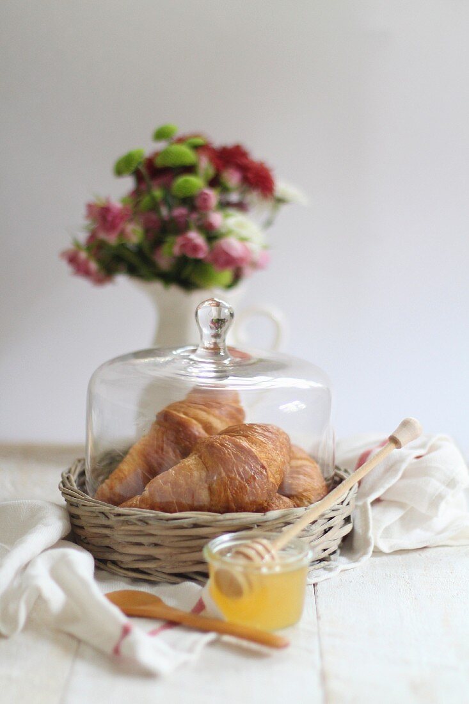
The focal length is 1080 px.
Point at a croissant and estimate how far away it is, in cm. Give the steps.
Location: (222, 473)
Edges: (126, 507), (289, 447)
Span in pixels = sqrt((289 - 126)^2 + (507 - 447)^2) = 174 px
Real span: about 13.5 cm
Distance = focal length * real span / span in pixels = 1080 * 13.5 / 174 = 83.8 cm
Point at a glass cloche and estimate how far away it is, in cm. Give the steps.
Location: (212, 402)
Edges: (88, 436), (329, 387)
Span in pixels = sqrt((329 - 88)^2 + (436 - 387)^2) = 246 px
Real span: about 21.0 cm
Distance = focal length * real span / span in pixels = 1080 * 21.0 / 246 = 92.2 cm
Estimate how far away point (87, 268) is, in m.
1.308
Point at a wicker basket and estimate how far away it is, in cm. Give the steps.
Location: (182, 532)
Edges: (74, 532), (349, 532)
Span in pixels = 349 - 74 = 275 px
Real span: about 21.2 cm
Distance = focal length * real span / span in pixels = 1080 * 21.2 / 275 = 83.3 cm
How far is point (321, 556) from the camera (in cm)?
87.0
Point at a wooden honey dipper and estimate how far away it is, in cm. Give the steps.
Location: (273, 546)
Edges: (218, 589), (418, 422)
Span in pixels = sqrt((418 - 218)^2 + (589 - 422)^2) = 261 px
Real span: about 18.8 cm
Distance = focal length * real span / span in pixels = 1080 * 18.8 / 261 = 77.8 cm
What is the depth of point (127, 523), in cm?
82.8
